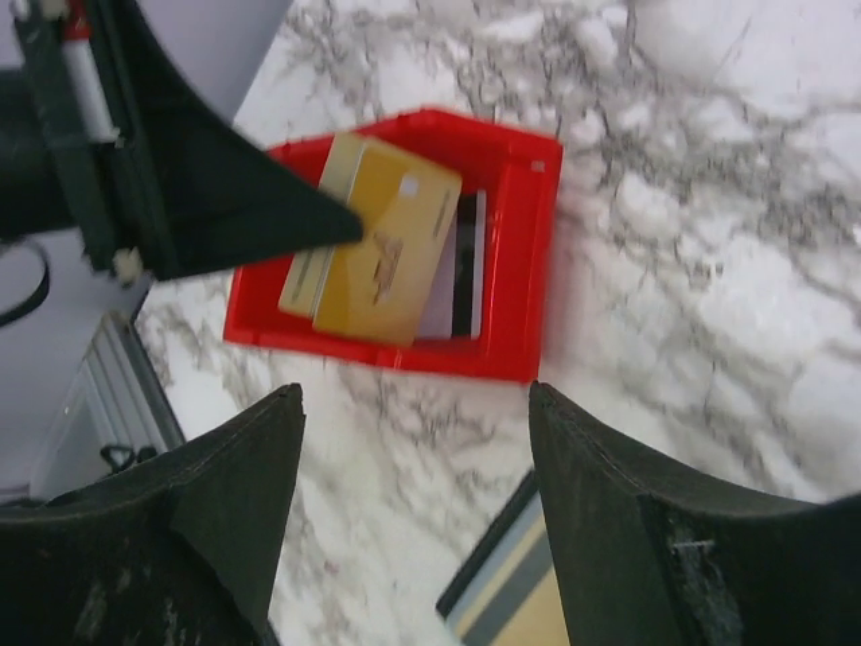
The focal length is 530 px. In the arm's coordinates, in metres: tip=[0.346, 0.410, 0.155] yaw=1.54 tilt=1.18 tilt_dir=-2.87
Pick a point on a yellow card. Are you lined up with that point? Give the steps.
Yellow card: at (401, 195)
Where the gripper would land if it went straight down: (589, 413)
Offset right in the picture ~ -0.052 m
Offset up in the picture ~ 0.099 m
Picture right, in the arm's axes = (cos(yaw), sin(yaw)) = (cos(1.54), sin(1.54)) = (0.031, 1.000)
Picture up, in the arm's axes = (-sin(yaw), cos(yaw)) = (-1.000, 0.031)
Move = offset right * picture right + offset up * picture up = -0.052 * (0.031, 1.000) + 0.099 * (-1.000, 0.031) = (-0.101, -0.049) m
Target = tip + move = (0.346, 0.410) + (-0.101, -0.049) = (0.245, 0.361) m
Distance to move = sqrt((-0.101)**2 + (-0.049)**2) = 0.112 m
Lined up (within 0.02 m)? 0.112 >= 0.02, so no
